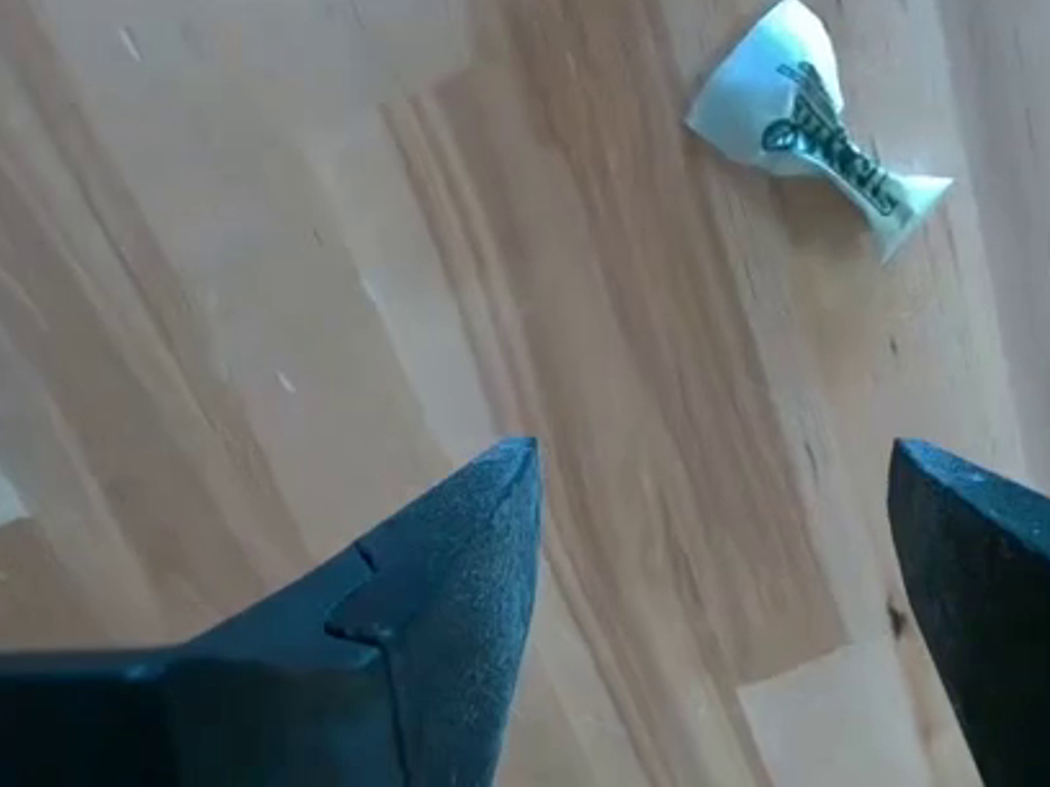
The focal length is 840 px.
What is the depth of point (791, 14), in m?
0.173
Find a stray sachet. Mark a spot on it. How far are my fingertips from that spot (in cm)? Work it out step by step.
Where the fingertips would meet: pixel (726, 471), depth: about 10.9 cm
Stray sachet: pixel (768, 106), depth: about 17.2 cm
Forward = object depth - fingertip depth = 17.2 - 10.9 = 6.3 cm
Right of the fingertips: about 1.5 cm
Down from the fingertips: about -6.4 cm
Distance = sqrt(forward^2 + right^2 + down^2) = sqrt(6.3^2 + 1.5^2 + (-6.4)^2) = 9.1 cm
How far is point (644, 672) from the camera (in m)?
0.220
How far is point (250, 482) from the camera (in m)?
0.189
